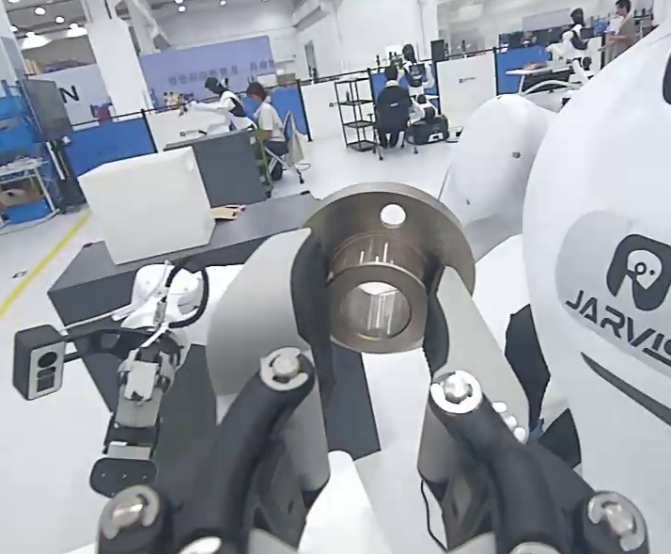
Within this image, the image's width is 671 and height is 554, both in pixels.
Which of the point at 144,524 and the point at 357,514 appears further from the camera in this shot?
the point at 357,514

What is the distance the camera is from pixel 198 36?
710.2cm

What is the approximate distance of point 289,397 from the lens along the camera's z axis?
0.084 metres

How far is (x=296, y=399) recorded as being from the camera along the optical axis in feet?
0.275

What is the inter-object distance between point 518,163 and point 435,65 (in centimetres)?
701.4

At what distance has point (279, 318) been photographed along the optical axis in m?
0.099

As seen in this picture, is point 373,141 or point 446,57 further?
point 446,57

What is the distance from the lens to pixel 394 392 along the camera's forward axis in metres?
1.951

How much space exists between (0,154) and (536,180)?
726.7 cm

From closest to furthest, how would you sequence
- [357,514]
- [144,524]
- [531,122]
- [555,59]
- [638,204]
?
1. [144,524]
2. [638,204]
3. [531,122]
4. [357,514]
5. [555,59]

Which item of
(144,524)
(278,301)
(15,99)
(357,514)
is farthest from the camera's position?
(15,99)

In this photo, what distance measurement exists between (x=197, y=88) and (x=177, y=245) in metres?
6.292

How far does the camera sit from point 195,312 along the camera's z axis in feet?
1.643

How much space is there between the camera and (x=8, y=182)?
5.914m

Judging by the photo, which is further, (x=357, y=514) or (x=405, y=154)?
(x=405, y=154)

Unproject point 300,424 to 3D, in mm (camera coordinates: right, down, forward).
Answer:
(-7, 28, 86)

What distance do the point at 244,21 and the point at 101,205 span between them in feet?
23.309

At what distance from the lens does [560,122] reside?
0.933ft

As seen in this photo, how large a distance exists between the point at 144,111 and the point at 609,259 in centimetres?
730.6

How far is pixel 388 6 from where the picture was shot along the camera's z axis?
6.870m

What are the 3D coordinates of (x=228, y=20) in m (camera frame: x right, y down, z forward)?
(-1.676, -4.020, 7.084)

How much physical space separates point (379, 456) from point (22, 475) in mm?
1554

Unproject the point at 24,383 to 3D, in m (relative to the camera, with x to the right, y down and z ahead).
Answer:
(-0.293, 0.100, 0.434)
